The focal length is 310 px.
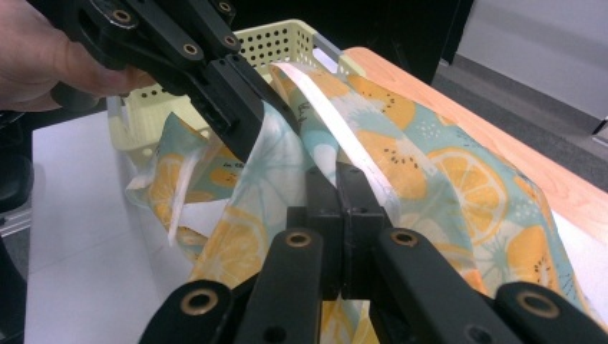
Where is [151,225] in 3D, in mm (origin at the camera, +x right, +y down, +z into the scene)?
(-166, 59, 339)

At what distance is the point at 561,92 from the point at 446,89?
484 mm

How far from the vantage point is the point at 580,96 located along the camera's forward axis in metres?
1.343

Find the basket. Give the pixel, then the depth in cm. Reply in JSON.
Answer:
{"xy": [287, 43], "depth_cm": 53.5}

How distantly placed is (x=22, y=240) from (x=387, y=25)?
5.374ft

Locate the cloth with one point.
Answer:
(446, 172)

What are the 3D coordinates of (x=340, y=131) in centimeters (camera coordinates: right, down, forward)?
(1.3, -1.4, 11.2)

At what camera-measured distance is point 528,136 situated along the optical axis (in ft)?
4.516

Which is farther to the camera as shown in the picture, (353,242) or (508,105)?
(508,105)

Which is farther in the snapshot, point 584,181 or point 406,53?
point 406,53

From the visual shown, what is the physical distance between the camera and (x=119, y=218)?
1.139 feet

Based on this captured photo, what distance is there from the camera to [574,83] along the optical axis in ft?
4.406

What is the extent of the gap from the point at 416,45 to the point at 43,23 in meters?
1.483

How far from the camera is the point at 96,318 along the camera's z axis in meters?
0.273

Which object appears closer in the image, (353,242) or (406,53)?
(353,242)

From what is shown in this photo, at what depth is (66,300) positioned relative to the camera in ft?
0.937

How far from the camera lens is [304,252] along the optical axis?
0.212ft

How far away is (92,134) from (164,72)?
0.424 m

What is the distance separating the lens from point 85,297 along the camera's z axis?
11.30 inches
